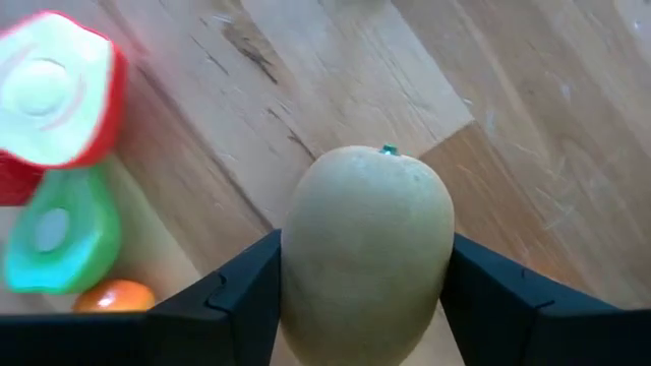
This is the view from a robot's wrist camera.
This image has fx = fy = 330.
deeper object, the wooden tabletop at pixel (509, 132) vs the point at (149, 28) - The point at (149, 28).
deeper object, the point at (199, 24) vs the point at (321, 351) - The point at (199, 24).
deeper object, the point at (150, 168) vs the point at (460, 290) - The point at (150, 168).
depth reading for the point at (123, 25) - 13.7 centimetres.
distance camera to the point at (184, 19) - 13.3 centimetres.
distance the wooden tabletop at pixel (509, 132) to the point at (149, 28) - 14.7 centimetres.
